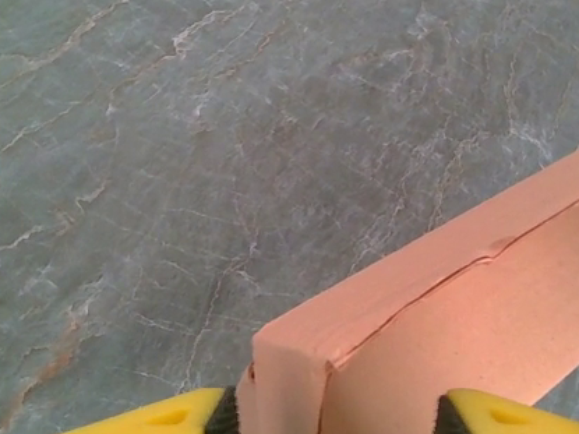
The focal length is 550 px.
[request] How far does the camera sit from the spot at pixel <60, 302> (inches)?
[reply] ~8.3 in.
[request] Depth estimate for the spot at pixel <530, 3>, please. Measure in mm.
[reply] ~345 mm.
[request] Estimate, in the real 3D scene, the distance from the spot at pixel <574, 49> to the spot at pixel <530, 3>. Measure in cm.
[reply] ~4.2 cm.
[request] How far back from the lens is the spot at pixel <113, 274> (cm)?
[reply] ~21.9 cm.
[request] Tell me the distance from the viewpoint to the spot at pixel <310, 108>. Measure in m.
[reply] ~0.273 m.
